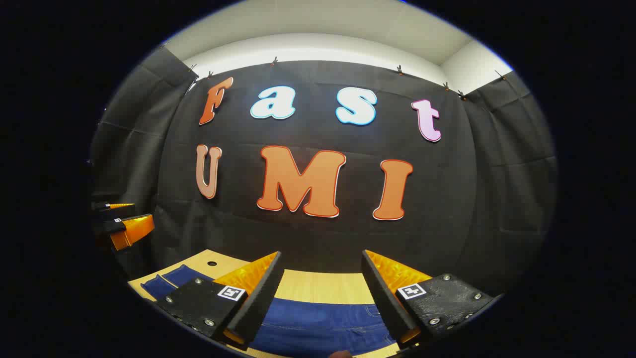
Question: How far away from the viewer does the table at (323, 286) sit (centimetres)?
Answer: 60.1 cm

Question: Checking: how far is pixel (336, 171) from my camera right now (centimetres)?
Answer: 65.4 cm

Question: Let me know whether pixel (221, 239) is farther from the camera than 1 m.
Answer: no

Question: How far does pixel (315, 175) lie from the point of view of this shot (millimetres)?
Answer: 654 mm

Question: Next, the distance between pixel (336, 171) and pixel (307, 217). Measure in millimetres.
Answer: 252 mm

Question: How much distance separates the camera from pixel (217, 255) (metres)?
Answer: 0.729 m

